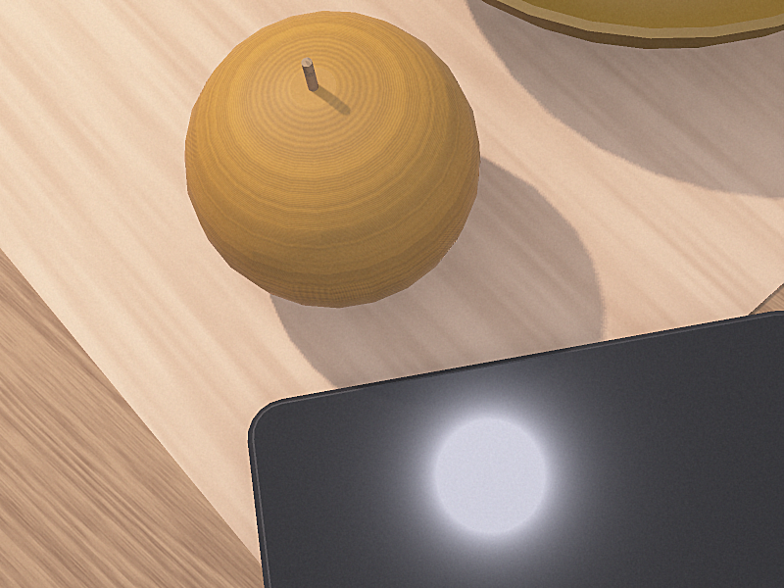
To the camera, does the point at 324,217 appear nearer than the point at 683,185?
Yes

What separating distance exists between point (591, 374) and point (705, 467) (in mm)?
36

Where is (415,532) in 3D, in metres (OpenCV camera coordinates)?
(0.006, 0.058, 0.313)

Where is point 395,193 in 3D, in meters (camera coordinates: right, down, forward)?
(0.001, -0.023, 0.295)

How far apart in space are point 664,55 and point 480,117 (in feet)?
0.19

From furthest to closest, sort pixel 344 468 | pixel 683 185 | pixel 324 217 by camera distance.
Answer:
pixel 683 185 → pixel 344 468 → pixel 324 217

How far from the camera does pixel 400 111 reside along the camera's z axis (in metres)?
0.30

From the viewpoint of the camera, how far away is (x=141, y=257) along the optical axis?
1.181 ft

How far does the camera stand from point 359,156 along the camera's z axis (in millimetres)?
292

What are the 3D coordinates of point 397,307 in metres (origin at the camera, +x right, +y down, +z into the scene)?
(0.001, 0.004, 0.347)

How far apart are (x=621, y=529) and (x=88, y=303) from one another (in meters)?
0.16

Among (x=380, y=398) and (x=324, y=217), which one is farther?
(x=380, y=398)

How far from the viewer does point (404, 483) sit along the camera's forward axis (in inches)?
12.54

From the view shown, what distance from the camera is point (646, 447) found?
0.32m

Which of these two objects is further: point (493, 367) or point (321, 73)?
point (493, 367)

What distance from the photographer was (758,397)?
1.047 feet

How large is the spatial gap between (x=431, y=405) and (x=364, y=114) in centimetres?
7.9

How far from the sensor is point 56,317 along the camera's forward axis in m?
0.36

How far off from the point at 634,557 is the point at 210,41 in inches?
7.75

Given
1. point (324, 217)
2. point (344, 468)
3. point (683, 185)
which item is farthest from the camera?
point (683, 185)

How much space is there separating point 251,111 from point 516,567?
126 millimetres

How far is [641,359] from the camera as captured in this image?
12.83 inches

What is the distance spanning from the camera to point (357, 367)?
34.1 cm
